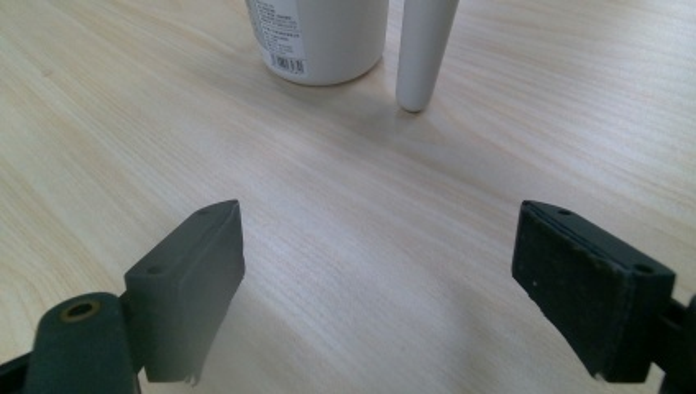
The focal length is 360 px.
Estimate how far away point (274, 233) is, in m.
0.142
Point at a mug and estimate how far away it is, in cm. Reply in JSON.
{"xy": [324, 38], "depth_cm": 16.2}
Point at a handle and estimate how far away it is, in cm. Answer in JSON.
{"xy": [422, 50], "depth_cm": 14.4}
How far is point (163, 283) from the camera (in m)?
0.062
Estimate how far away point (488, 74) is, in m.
0.192
